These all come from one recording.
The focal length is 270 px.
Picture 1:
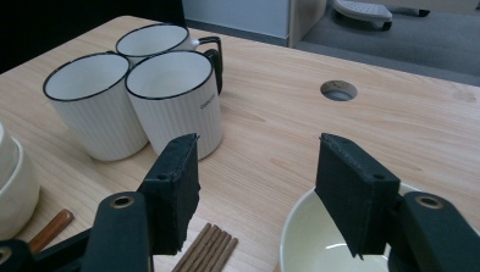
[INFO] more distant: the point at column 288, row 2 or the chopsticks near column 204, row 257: the point at column 288, row 2
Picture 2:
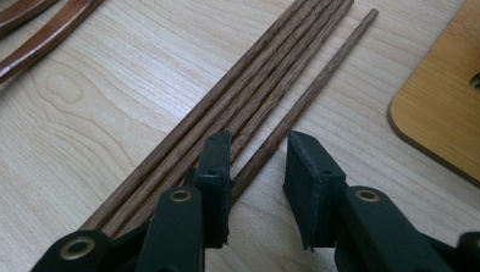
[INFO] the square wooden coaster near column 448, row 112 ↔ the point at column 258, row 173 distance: 8.7 cm
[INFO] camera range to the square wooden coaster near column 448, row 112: 11.6 cm
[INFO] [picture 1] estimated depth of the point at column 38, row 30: 122.7 cm
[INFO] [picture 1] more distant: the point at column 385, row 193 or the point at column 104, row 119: the point at column 104, row 119
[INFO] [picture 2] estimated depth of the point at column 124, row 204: 11.0 cm
